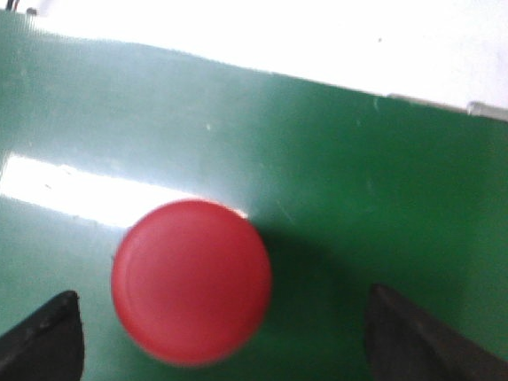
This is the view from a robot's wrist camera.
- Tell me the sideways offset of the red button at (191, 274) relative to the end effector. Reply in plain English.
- To line the gripper up with the red button at (191, 274), it needs to move 0.010 meters left.
